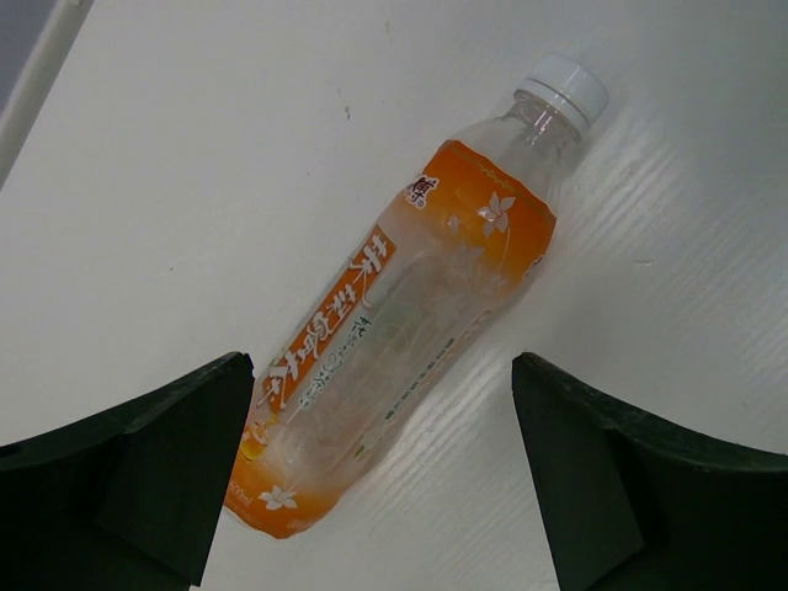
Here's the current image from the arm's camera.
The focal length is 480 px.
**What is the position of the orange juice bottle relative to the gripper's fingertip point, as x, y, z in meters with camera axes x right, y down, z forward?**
(0.024, -0.034, 0.009)

